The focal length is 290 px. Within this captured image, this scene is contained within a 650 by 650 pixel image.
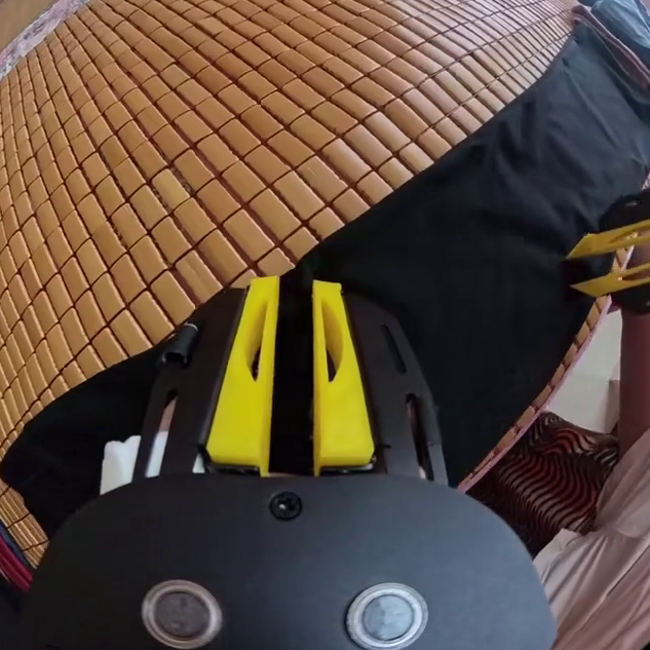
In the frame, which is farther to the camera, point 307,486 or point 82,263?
point 82,263

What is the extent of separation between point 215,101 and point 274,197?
125 mm

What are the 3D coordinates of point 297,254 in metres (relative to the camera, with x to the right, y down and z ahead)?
(-0.020, -0.051, 0.206)

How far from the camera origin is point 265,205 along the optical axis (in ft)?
0.67

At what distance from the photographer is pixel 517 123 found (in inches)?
8.16

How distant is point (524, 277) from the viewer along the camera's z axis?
0.21 meters

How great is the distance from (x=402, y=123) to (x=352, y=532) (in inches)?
10.84

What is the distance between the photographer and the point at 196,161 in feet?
0.67

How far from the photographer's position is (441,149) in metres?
0.21

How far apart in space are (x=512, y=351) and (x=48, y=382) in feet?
1.34

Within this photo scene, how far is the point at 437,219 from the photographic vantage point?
0.20 metres

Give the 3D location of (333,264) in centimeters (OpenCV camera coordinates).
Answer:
(0.6, -4.3, 20.4)

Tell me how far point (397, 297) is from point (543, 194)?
178mm

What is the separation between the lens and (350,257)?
0.672ft

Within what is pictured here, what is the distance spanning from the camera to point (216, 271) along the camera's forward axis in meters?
0.20

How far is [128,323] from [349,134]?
24.1cm

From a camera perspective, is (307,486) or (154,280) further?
(154,280)

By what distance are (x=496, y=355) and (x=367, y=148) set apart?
7.76 inches

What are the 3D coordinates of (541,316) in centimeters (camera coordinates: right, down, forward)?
(18.5, 0.0, 21.1)

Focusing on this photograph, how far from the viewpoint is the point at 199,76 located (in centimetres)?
20.1

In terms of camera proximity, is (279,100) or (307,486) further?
(279,100)
